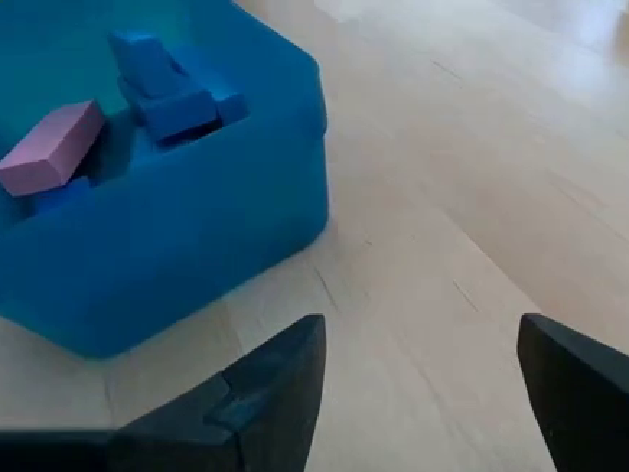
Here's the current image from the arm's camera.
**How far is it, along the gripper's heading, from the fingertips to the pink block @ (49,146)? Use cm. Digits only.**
11.1

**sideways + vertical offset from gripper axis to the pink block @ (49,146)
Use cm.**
15.8 left and 3.1 up

